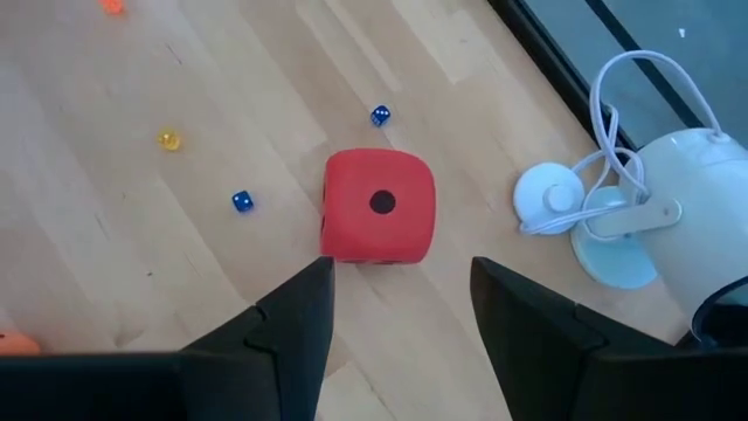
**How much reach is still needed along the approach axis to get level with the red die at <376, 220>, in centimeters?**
about 14.8 cm

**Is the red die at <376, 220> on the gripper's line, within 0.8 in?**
no

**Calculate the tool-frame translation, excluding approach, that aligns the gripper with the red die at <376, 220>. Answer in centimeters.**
left 0.7 cm / down 4.5 cm

